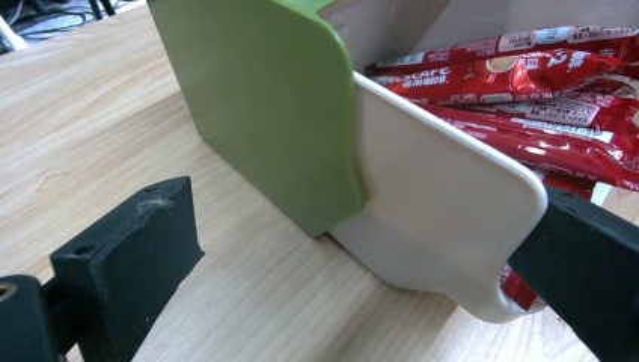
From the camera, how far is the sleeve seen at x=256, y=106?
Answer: It's about 143 millimeters away.
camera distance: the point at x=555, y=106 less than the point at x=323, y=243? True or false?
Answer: True
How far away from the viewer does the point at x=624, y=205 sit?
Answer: It's roughly 203 millimeters from the lens.
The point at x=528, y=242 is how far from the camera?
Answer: 77 millimeters, roughly.
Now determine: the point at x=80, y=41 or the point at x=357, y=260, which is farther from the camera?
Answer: the point at x=80, y=41
